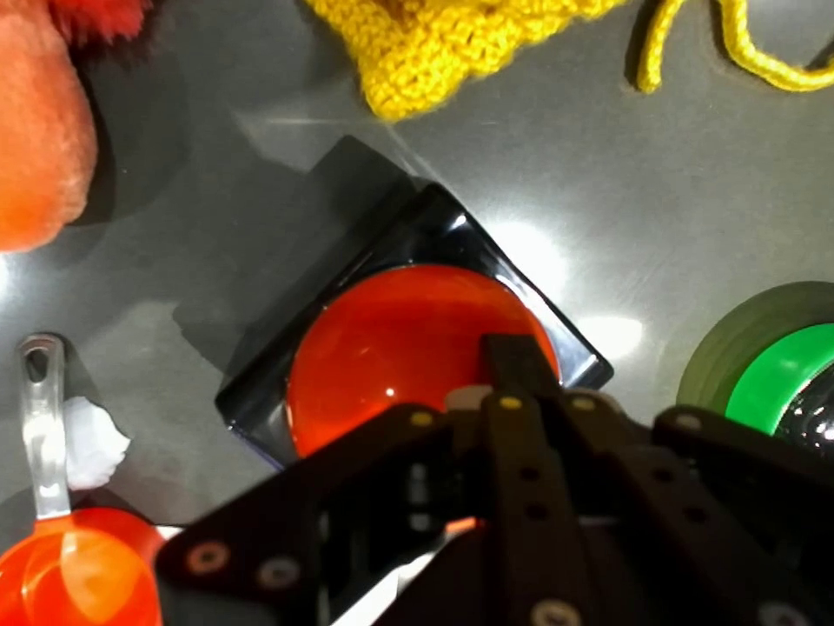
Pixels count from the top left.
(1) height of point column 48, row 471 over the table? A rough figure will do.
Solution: 2 centimeters
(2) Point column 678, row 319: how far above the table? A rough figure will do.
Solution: 0 centimeters
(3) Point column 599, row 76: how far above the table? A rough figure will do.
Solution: 0 centimeters
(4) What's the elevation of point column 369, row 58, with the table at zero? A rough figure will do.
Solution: 2 centimeters
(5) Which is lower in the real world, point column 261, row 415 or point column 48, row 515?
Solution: point column 48, row 515
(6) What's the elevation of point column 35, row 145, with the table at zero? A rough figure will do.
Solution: 6 centimeters
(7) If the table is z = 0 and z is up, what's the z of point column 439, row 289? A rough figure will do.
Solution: 10 centimeters
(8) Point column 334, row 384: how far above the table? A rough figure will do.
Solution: 11 centimeters
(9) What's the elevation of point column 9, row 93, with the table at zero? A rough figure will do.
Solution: 6 centimeters
